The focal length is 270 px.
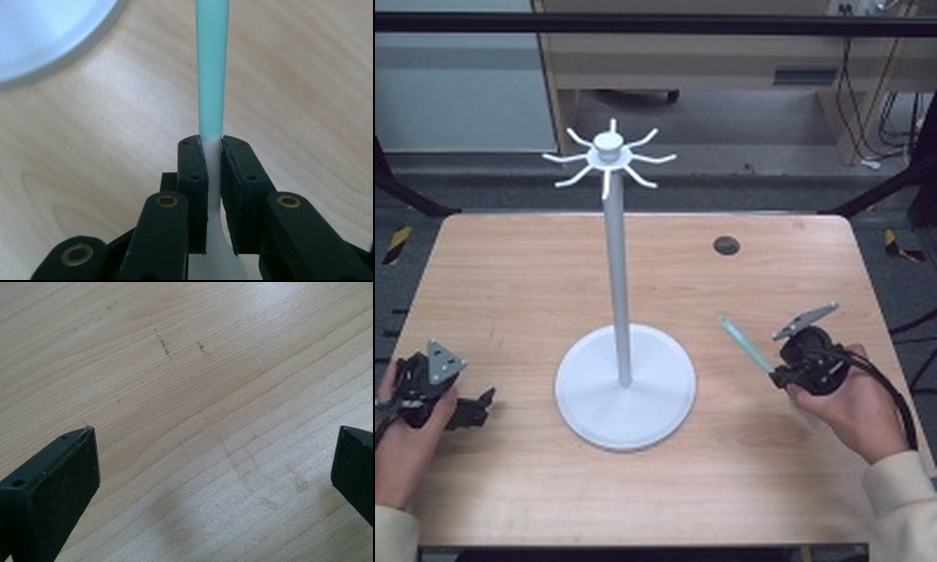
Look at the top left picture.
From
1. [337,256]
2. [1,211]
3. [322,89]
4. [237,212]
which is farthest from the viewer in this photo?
[322,89]

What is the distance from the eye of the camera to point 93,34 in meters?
0.17

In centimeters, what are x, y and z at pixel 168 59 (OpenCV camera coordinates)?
(-1.2, -5.4, 18.1)

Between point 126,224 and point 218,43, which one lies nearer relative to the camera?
point 218,43

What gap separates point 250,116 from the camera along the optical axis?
0.572 feet

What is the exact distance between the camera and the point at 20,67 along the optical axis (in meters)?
0.17

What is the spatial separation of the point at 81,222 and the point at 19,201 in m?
0.04

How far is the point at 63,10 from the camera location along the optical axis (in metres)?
0.17

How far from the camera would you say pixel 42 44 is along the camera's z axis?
0.17 meters

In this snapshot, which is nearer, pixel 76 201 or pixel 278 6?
pixel 76 201

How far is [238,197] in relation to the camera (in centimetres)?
7.8

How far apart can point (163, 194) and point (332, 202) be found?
0.442 feet

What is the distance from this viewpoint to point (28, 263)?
15.2 centimetres

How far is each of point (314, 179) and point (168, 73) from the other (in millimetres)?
115

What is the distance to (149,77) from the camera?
0.18 meters

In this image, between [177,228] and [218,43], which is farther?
[218,43]

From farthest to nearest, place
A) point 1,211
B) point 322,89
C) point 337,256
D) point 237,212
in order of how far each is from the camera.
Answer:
point 322,89 > point 1,211 > point 237,212 > point 337,256

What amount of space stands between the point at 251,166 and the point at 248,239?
2.2 centimetres

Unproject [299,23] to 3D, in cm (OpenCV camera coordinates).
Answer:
(8.0, -8.3, 19.0)

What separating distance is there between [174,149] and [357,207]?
0.390 ft

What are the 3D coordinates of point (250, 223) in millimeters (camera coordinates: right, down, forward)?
(19, 24, 78)

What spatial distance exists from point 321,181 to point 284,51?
91 millimetres

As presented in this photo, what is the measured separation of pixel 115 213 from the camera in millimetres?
159
